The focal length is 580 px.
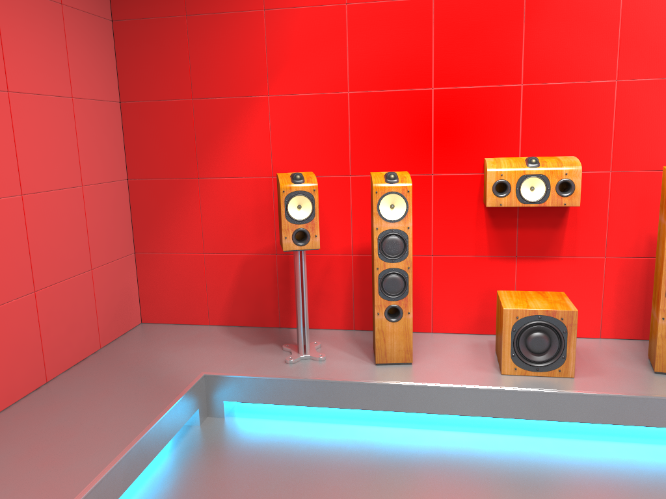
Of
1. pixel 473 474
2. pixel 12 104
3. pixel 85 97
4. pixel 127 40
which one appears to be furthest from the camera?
pixel 127 40

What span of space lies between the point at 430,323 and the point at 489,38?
5.67 feet

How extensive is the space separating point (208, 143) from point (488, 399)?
89.4 inches

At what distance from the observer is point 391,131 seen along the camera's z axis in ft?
11.4

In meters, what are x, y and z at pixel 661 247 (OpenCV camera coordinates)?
(1.66, -0.01, 2.92)

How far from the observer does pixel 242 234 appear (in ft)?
12.3

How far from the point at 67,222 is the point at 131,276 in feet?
2.46

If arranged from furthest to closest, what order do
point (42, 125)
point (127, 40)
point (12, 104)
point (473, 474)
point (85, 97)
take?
point (127, 40) > point (85, 97) > point (42, 125) > point (12, 104) > point (473, 474)

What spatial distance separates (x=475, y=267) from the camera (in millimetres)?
3525

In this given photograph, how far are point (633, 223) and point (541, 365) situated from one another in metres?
1.06

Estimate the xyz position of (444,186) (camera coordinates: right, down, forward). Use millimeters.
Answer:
(670, -377, 3465)

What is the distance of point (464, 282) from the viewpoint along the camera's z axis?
3557 millimetres

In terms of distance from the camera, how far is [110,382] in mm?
3053

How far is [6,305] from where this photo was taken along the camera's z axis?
2775mm

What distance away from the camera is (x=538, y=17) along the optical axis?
3192mm

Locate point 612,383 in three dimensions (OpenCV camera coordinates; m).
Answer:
(1.39, 0.67, 2.86)

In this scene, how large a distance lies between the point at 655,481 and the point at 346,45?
272 centimetres

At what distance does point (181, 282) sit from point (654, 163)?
299cm

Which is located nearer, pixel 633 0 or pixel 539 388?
pixel 539 388

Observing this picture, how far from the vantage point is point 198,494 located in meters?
2.48

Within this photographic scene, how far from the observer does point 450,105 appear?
337cm

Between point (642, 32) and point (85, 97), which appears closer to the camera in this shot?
point (642, 32)

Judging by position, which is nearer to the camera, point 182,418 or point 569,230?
point 182,418
